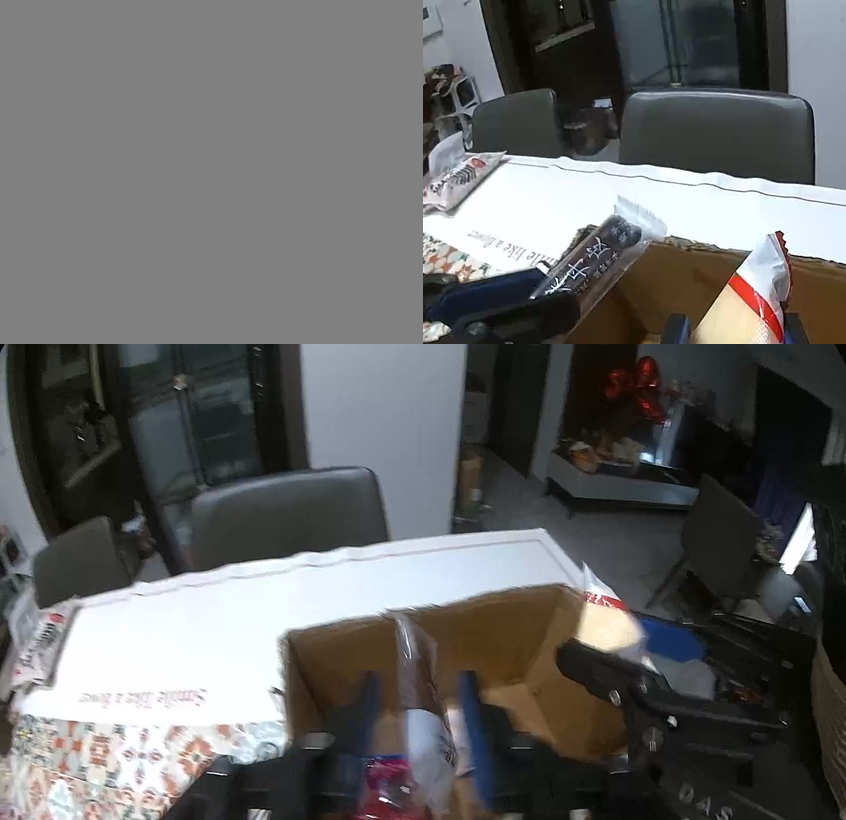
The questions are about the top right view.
When the spot at column 763, row 18 and the spot at column 710, row 220 are compared by camera distance, the farther is the spot at column 763, row 18.
From the lens, the spot at column 595, row 77 is about 262 cm away.
Relative to the camera, the spot at column 788, row 11 sits at a depth of 103 cm.
In this image, the depth of the spot at column 646, row 182 is roughly 61 cm.
